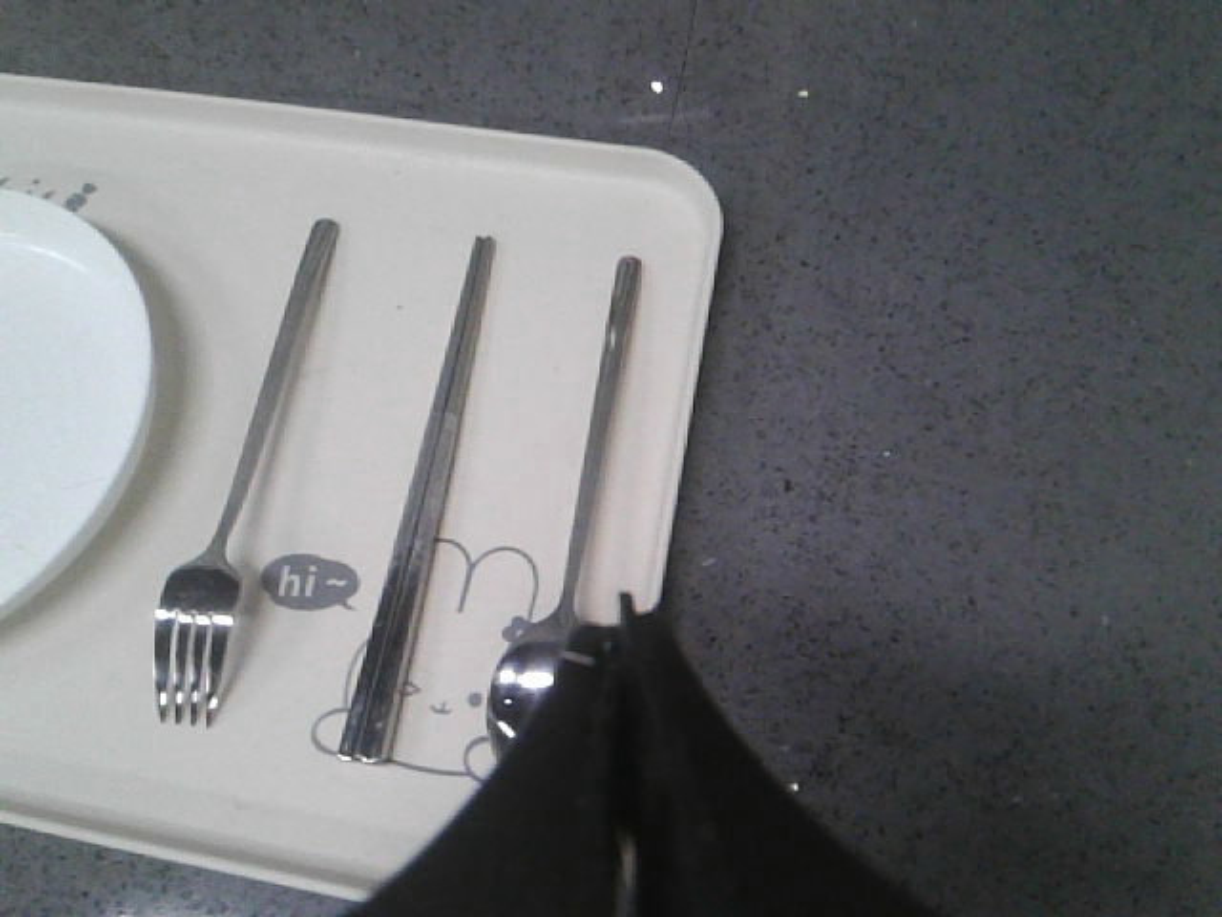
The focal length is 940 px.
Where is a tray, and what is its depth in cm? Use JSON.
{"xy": [210, 190], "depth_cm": 36.8}
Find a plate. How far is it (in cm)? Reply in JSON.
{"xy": [73, 319], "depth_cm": 34.1}
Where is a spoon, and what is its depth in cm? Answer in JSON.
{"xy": [524, 677], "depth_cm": 28.2}
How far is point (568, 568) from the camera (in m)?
0.30
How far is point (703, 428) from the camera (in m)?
0.32
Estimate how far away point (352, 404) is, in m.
0.33
